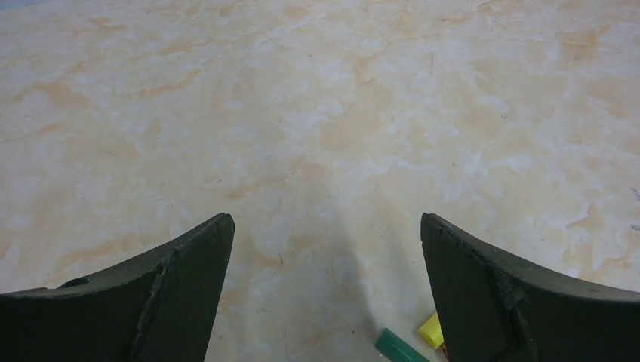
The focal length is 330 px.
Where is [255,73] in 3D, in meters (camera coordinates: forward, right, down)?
(0.290, -0.062, -0.096)

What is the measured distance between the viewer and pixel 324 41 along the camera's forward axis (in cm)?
30.7

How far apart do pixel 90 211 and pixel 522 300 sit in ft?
0.866

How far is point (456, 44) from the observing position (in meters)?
0.295

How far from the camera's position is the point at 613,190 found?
0.710 ft

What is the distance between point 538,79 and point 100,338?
1.064 ft

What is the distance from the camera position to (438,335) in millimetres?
174

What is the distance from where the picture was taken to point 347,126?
0.837 ft

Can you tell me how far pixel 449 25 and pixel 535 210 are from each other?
195 mm

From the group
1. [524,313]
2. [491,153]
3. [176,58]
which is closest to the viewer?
[524,313]

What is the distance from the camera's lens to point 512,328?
7.6 cm

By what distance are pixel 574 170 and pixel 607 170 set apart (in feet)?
0.074

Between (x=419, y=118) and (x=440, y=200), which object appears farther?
(x=419, y=118)

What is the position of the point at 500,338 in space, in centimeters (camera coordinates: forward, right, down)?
(8.1, 4.4, 3.9)

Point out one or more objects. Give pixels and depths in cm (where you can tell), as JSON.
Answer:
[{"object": "yellow cap", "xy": [431, 331], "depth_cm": 17.5}, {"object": "green cap", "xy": [398, 348]}]

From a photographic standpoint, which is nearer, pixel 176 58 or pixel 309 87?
pixel 309 87

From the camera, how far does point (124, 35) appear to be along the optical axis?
329mm

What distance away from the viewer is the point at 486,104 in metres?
0.259
